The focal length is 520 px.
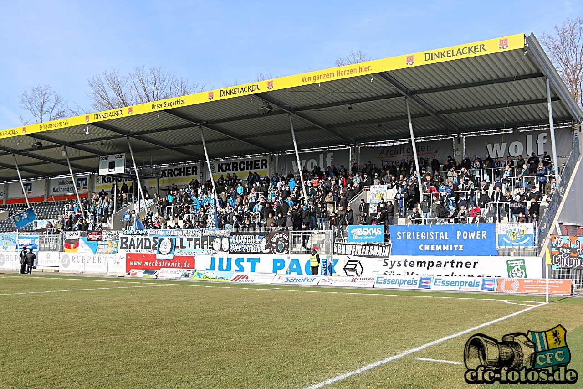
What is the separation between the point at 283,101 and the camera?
1054 inches

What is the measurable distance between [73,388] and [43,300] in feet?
33.4

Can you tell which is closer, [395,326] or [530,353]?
[530,353]

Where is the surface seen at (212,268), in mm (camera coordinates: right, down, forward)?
(-3976, 3757, 26391)

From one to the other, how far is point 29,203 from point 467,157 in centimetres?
4353

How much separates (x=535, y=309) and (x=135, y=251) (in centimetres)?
2170

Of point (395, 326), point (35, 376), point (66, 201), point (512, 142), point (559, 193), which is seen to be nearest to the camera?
point (35, 376)

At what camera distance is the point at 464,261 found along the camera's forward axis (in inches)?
819

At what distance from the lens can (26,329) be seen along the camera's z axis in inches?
365

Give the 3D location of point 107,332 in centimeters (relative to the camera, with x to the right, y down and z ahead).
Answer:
(-323, 242, 916)

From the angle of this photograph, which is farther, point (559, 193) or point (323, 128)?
point (323, 128)

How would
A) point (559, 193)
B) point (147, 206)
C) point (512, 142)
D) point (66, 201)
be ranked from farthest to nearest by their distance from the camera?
point (66, 201), point (147, 206), point (512, 142), point (559, 193)

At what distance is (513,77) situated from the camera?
22.1 meters

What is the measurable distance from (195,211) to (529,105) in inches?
802

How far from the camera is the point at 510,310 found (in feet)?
41.6

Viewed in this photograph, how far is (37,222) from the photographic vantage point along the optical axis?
141ft

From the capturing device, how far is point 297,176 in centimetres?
3569

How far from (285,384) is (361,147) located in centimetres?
3031

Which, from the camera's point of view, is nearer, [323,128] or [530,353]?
[530,353]

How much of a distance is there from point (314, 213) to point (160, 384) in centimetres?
2227

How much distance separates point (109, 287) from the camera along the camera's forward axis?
2011 centimetres

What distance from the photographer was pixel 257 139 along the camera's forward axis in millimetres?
35281

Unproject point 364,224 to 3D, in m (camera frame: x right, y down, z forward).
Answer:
(3.53, 1.45, 25.19)
